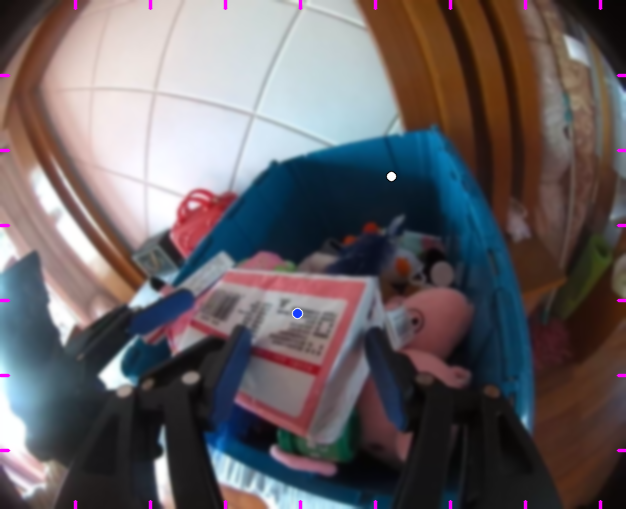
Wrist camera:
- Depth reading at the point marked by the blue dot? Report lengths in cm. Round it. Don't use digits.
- twelve centimetres
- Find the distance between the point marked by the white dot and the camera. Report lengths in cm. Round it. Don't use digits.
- forty-nine centimetres
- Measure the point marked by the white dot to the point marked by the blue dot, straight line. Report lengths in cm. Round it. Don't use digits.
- forty-eight centimetres
